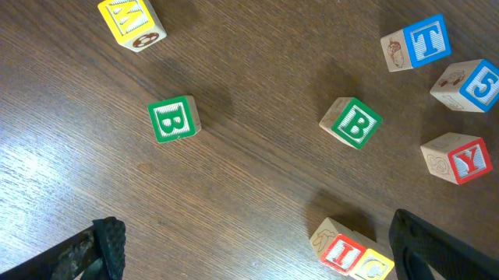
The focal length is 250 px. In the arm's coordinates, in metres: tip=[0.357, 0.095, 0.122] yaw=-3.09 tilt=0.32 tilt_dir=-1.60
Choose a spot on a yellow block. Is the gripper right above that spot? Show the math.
Yellow block: at (375, 265)
Going straight down, the gripper lands at: (244, 158)
Gap right in the image ≈ 0.111 m
Gap up in the image ≈ -0.087 m
Image right, in the arm's axes = (cos(yaw), sin(yaw)) = (cos(-3.09), sin(-3.09)) = (-0.999, -0.052)
Image up, in the arm's axes = (-sin(yaw), cos(yaw)) = (0.052, -0.999)
Move = gap right × image right + gap up × image up = 0.111 × (-0.999, -0.052) + (-0.087) × (0.052, -0.999) = (-0.115, 0.081) m
Goal = tip + move = (0.357, 0.095) + (-0.115, 0.081) = (0.242, 0.176) m
Length of the move = √((-0.115)² + 0.081²) = 0.141 m
Lined up (within 0.02 m)? 0.141 ≥ 0.02, so no
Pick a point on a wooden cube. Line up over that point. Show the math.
Wooden cube: at (454, 152)
Going straight down, the gripper lands at: (244, 158)
Gap right in the image ≈ 0.167 m
Gap up in the image ≈ 0.010 m
Image right, in the arm's axes = (cos(yaw), sin(yaw)) = (cos(-3.09), sin(-3.09)) = (-0.999, -0.052)
Image up, in the arm's axes = (-sin(yaw), cos(yaw)) = (0.052, -0.999)
Move = gap right × image right + gap up × image up = 0.167 × (-0.999, -0.052) + 0.010 × (0.052, -0.999) = (-0.166, -0.019) m
Goal = tip + move = (0.357, 0.095) + (-0.166, -0.019) = (0.191, 0.076) m
Length of the move = √((-0.166)² + (-0.019)²) = 0.167 m
Lined up before the move (within 0.02 m)? 0.167 ≥ 0.02, so no
